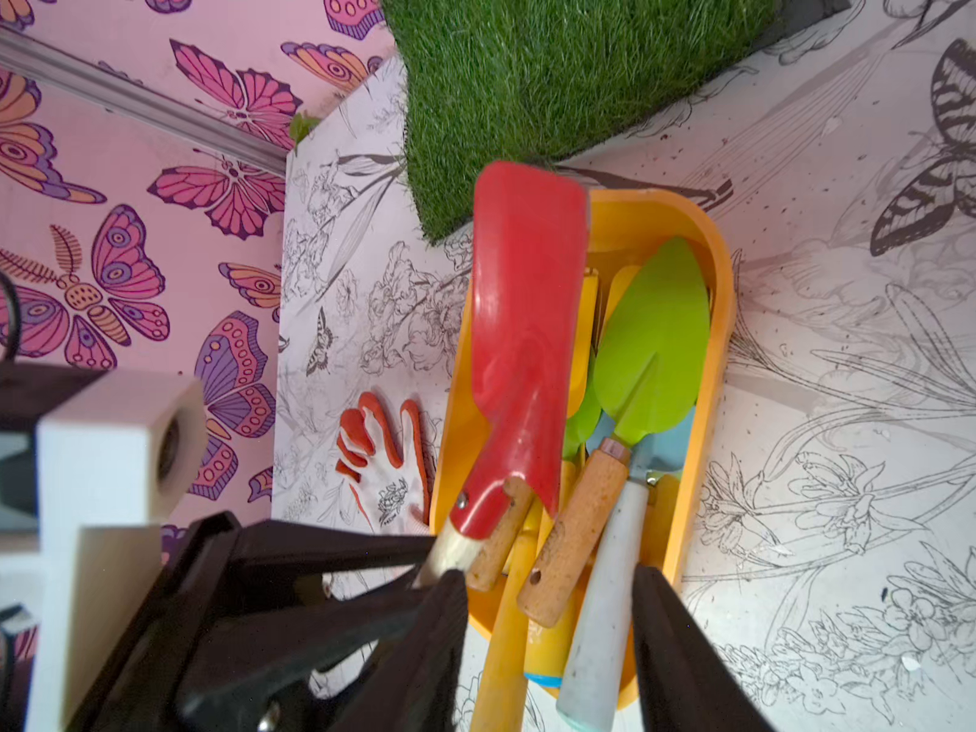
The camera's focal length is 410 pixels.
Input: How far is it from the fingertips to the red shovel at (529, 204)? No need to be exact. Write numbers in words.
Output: ten centimetres
